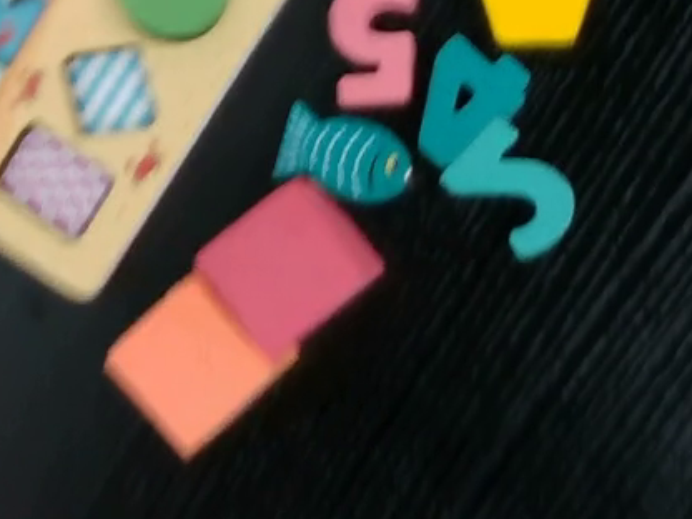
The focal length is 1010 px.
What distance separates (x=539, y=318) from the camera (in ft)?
0.971

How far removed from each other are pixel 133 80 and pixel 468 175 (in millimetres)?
120

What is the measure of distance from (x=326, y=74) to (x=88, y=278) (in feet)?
0.346

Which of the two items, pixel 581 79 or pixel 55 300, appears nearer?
pixel 581 79

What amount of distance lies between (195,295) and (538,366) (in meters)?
0.103

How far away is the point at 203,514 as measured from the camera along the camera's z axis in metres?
0.330

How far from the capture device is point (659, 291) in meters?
0.288

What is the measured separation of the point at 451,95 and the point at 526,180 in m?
0.034

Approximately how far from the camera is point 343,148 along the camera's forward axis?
316mm

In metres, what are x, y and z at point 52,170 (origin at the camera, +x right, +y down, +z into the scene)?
(-0.098, -0.030, 0.349)

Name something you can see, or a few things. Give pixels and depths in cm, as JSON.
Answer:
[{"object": "orange cube", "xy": [193, 363], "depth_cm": 30.4}, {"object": "pink cube", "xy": [288, 265], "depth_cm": 29.8}, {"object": "teal number", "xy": [491, 147], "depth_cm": 29.9}]

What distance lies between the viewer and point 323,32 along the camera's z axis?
1.053 feet

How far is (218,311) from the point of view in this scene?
303mm

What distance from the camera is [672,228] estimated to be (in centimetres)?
28.7

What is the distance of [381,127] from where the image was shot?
313 mm

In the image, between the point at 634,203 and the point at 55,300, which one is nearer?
the point at 634,203

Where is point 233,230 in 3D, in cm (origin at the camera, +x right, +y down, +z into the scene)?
(-3.3, -0.9, 30.2)
